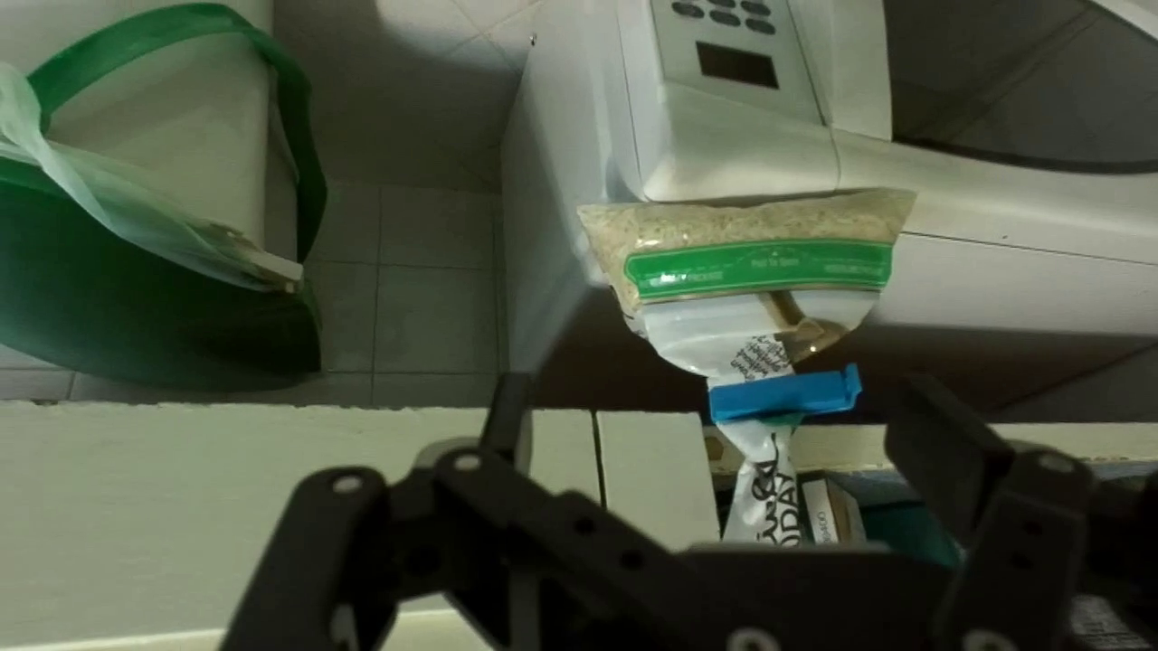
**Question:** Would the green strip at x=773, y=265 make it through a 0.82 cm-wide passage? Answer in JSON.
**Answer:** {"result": false}

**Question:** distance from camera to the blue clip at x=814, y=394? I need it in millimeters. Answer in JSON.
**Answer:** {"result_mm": 261}

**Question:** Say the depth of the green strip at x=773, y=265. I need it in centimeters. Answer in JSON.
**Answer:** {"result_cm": 25.6}

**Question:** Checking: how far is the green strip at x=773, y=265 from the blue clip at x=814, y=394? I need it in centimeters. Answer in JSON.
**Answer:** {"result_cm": 5.4}

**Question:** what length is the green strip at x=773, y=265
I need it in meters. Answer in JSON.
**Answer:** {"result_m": 0.107}

